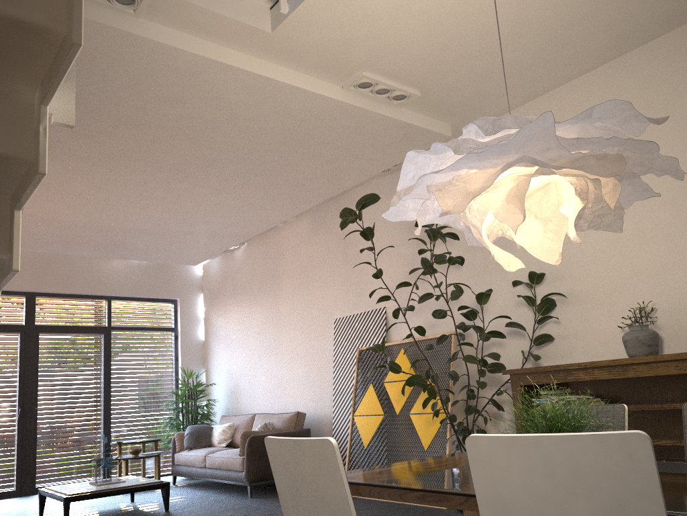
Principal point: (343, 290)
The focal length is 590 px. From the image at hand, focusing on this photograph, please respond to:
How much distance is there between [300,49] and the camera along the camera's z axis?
433 cm

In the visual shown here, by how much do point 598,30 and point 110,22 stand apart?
3.39 m

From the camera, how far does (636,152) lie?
201 cm

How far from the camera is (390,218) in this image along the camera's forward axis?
7.84 ft

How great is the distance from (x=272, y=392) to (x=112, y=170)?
3.91 metres

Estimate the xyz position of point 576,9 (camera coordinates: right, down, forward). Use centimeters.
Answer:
(160, -193, 409)

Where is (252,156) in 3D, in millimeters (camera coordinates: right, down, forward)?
(-890, -1316, 5818)

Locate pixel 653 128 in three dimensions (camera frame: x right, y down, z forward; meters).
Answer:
(2.35, -1.22, 4.49)

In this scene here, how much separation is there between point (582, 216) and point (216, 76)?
300 cm

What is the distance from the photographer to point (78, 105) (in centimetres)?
465

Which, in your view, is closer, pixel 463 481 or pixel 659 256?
pixel 463 481

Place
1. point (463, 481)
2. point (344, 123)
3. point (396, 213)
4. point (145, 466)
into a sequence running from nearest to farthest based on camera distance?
point (463, 481) → point (396, 213) → point (344, 123) → point (145, 466)

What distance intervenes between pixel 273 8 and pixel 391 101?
1.39m

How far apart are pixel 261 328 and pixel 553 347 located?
15.9 ft

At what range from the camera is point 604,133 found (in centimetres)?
208

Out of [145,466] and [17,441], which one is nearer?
[17,441]

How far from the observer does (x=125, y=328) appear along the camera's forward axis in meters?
9.64

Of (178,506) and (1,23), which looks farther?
(178,506)

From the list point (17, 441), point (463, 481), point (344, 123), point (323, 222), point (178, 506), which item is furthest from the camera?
point (17, 441)

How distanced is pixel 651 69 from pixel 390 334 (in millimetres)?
3538

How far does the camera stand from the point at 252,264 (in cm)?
917

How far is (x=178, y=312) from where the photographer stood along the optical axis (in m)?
10.2

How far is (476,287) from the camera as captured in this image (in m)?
5.72
